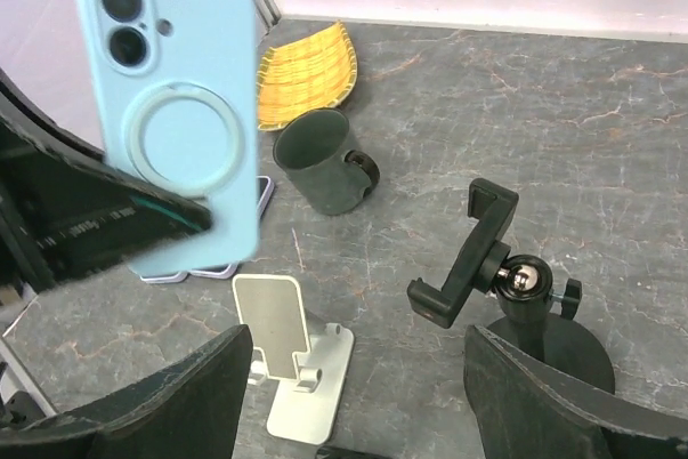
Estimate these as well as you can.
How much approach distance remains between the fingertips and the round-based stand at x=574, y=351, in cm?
For the fingertips to be even with the round-based stand at x=574, y=351, the arm must advance 9.7 centimeters.
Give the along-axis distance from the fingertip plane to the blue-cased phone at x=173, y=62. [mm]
The axial distance from the jaws to the blue-cased phone at x=173, y=62 is 127 millimeters.
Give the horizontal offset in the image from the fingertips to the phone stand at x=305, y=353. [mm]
Seen from the wrist camera, the phone stand at x=305, y=353 is offset from the fingertips by 44 millimeters to the left.
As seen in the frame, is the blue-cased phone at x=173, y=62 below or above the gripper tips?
The blue-cased phone at x=173, y=62 appears above the gripper tips in the frame.
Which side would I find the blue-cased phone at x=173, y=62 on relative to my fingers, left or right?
With respect to the fingers, the blue-cased phone at x=173, y=62 is located on the left.
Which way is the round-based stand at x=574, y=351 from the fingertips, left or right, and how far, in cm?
I need to move sideways to line up with the round-based stand at x=574, y=351, and the move is 16.7 centimeters to the right.
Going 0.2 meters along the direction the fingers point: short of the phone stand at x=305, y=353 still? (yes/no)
No
